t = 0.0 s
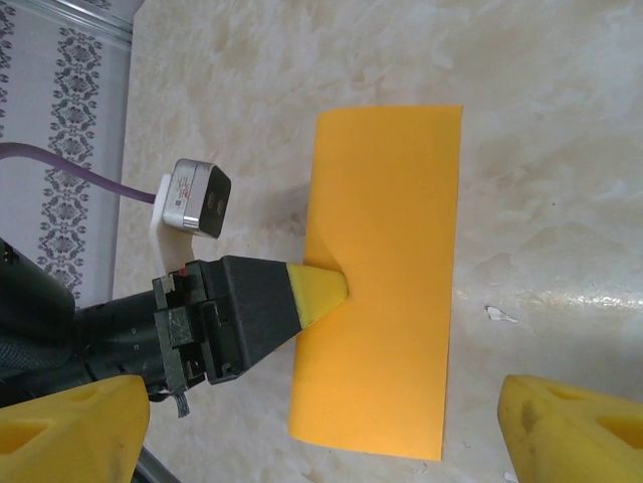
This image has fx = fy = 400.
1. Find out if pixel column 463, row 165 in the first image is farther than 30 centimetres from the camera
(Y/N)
N.
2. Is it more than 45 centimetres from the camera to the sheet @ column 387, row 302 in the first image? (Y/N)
N.
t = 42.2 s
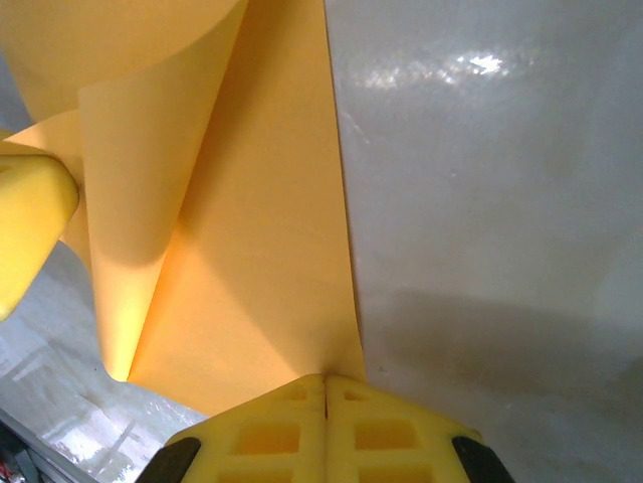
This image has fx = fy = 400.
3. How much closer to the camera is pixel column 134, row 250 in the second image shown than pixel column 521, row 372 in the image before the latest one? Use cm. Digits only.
9.4
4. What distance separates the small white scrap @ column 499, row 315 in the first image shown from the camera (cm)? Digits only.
19.7
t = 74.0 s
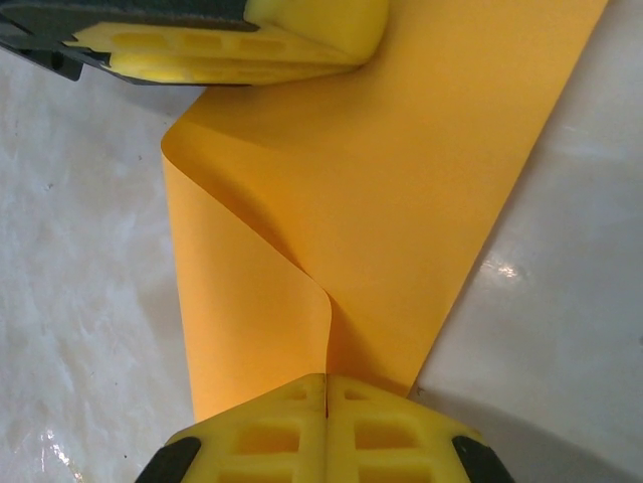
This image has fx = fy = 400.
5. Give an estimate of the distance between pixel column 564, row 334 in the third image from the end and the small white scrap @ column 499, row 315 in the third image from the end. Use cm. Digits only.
2.9
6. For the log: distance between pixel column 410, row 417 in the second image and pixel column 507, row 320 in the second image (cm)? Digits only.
2.4
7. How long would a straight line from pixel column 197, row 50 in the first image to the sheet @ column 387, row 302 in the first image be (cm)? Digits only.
44.0
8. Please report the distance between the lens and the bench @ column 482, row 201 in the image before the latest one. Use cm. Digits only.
5.8
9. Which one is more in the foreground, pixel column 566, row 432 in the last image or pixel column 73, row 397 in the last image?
pixel column 566, row 432 in the last image
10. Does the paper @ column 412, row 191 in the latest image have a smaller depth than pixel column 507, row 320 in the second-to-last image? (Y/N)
N.
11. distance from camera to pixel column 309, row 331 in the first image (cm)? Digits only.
23.9
